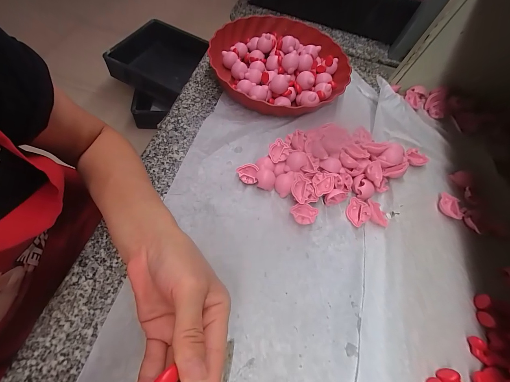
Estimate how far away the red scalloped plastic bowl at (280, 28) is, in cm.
44.8
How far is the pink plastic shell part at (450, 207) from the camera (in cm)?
32.5
